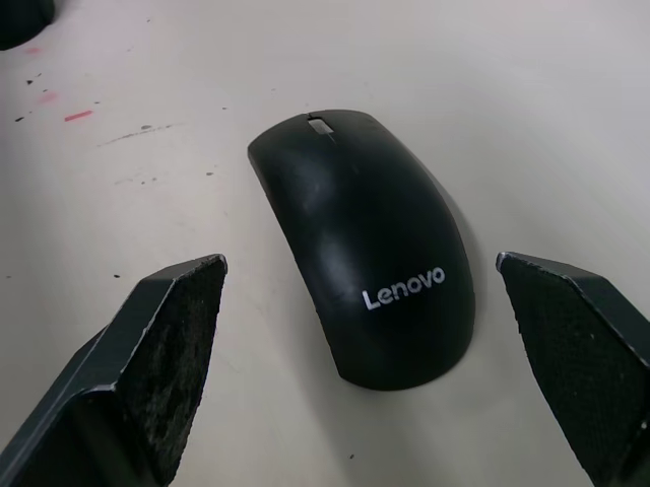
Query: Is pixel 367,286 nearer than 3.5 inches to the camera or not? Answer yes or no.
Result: No
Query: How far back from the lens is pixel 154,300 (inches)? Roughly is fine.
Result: The camera sees pixel 154,300 at a depth of 3 inches.
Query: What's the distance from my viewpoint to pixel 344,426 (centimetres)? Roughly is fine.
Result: From where the picture was taken, pixel 344,426 is about 12 centimetres away.
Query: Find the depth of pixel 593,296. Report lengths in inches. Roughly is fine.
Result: Pixel 593,296 lies at roughly 3 inches from the camera.
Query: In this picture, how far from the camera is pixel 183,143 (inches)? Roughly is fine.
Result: Pixel 183,143 appears at a camera distance of 7 inches.
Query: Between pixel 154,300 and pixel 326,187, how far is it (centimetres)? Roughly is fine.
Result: Pixel 326,187 and pixel 154,300 sit about 8 centimetres from each other.
